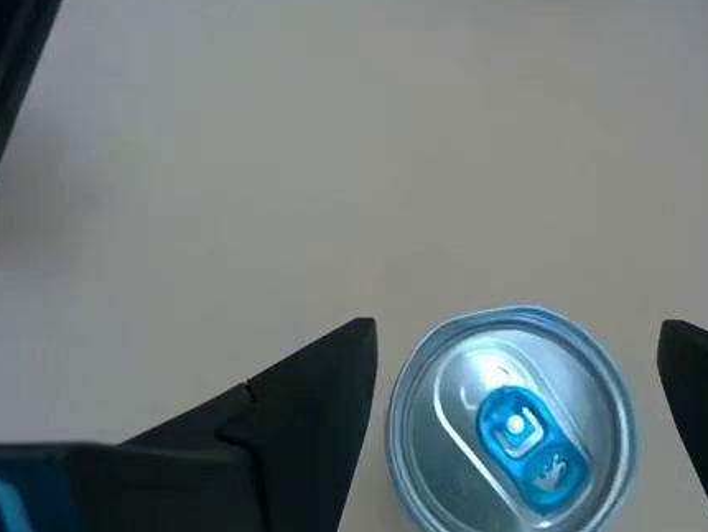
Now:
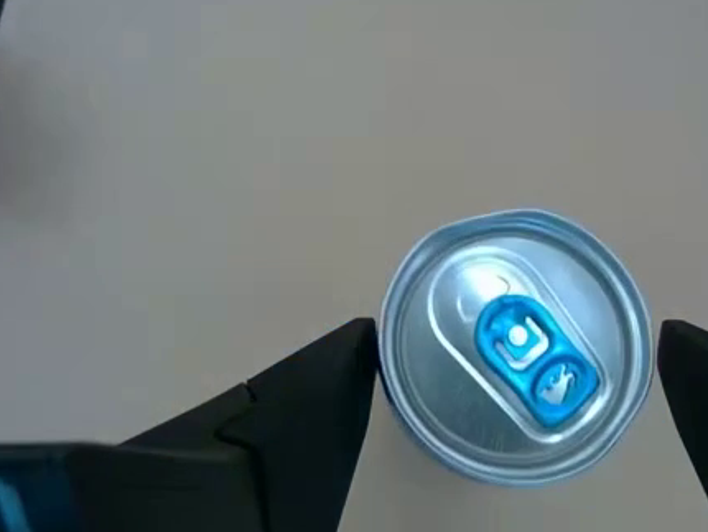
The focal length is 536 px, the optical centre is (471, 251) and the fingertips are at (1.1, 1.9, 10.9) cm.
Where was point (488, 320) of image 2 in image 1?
[488, 408]
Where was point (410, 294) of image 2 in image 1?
[418, 380]
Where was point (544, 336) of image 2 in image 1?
[539, 426]
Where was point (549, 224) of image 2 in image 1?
[552, 319]
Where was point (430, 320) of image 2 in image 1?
[435, 406]
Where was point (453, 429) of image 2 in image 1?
[451, 510]
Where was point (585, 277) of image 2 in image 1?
[584, 369]
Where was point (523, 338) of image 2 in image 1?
[520, 427]
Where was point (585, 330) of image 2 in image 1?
[578, 422]
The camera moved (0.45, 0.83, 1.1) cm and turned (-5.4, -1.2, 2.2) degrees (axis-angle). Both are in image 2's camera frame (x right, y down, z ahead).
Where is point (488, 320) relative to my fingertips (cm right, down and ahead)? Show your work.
In image 1: (488, 408)
Lens distortion: small
With the camera's turn undone = (488, 408) rotated by (5.4, 1.2, -2.2) degrees = (504, 354)
Disparity in y = 354 - 320 = 34 px
Pixels from centre = 354 - 251 = 103 px
Depth = (focal length * move down - pixels from centre * move ahead) / disparity = (536 * 0.83 - 103 * 1.1) / 34 = (444.88 - 113.3) / 34 = 331.58 / 34 = 9.8 cm
Right of the camera = (x - centre x) * depth / focal length = (488 - 471) * 9.8 / 536 = 0.3 cm
Down from the camera = (y - centre y) * depth / focal length = (320 - 251) * 9.8 / 536 = 1.3 cm
From the fingertips = (right, down, depth) - fingertips = (0.3, 1.3, 9.8) - (1.1, 1.9, 10.9) = (-0.8, -0.6, -1.1) cm
Between the fingers? yes
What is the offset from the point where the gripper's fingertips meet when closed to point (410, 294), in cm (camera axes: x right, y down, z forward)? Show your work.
In image 1: (418, 380)
Lens distortion: small
With the camera's turn undone = (418, 380) rotated by (5.4, 1.2, -2.2) degrees = (434, 329)
Disparity in y = 329 - 294 = 35 px
Pixels from centre = 329 - 251 = 78 px
Depth = (focal length * move down - pixels from centre * move ahead) / disparity = (536 * 0.83 - 78 * 1.1) / 35 = (444.88 - 85.8) / 35 = 359.08 / 35 = 10.3 cm
Right of the camera = (x - centre x) * depth / focal length = (410 - 471) * 10.3 / 536 = -1.2 cm
Down from the camera = (y - centre y) * depth / focal length = (294 - 251) * 10.3 / 536 = 0.8 cm
From the fingertips = (right, down, depth) - fingertips = (-1.2, 0.8, 10.3) - (1.1, 1.9, 10.9) = (-2.3, -1.1, -0.6) cm
Between the fingers? maybe
